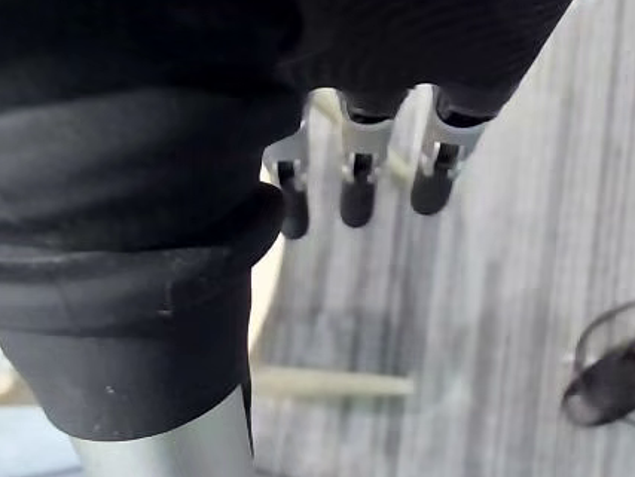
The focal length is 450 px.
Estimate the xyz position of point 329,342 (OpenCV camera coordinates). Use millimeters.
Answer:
(20, 179, 758)

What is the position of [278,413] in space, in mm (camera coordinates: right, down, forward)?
(-70, 317, 790)

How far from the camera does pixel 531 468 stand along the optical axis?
21.63 inches

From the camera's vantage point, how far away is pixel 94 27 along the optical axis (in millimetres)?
40

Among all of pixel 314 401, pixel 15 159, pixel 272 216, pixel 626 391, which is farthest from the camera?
pixel 314 401

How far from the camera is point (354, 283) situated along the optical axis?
752 millimetres

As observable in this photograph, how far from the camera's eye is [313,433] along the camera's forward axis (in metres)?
0.743

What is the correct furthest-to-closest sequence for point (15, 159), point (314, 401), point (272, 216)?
point (314, 401) → point (272, 216) → point (15, 159)

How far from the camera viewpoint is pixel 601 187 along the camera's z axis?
0.575 meters

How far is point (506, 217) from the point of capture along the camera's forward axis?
63.3cm

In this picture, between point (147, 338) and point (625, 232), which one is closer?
point (147, 338)

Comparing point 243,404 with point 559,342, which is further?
point 559,342

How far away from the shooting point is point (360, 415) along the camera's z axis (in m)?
0.699

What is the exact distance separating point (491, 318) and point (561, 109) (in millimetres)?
310

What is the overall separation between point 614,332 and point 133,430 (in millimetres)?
624

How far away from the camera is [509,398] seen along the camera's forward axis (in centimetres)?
58.2

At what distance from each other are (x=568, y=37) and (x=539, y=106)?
0.102 metres

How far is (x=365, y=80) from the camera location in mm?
92

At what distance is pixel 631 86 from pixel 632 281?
259 mm

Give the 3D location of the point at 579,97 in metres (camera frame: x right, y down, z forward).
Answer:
(0.362, -0.195, 0.615)

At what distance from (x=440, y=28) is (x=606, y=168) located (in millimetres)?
617
